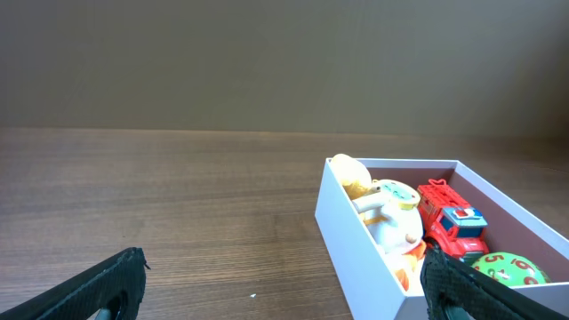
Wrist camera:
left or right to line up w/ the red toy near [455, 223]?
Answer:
right
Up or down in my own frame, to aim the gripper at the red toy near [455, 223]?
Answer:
down
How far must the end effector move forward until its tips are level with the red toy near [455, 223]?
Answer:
0.176 metres
